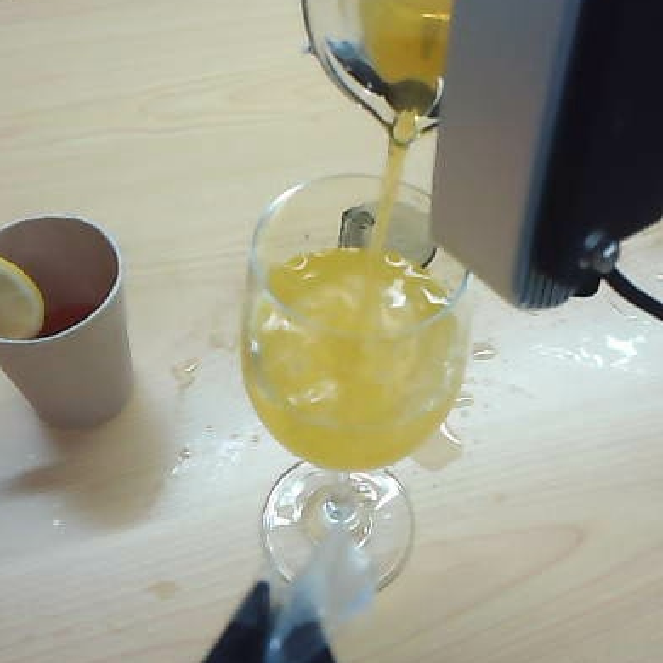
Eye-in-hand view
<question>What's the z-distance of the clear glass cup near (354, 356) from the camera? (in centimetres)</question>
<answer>23.3</answer>
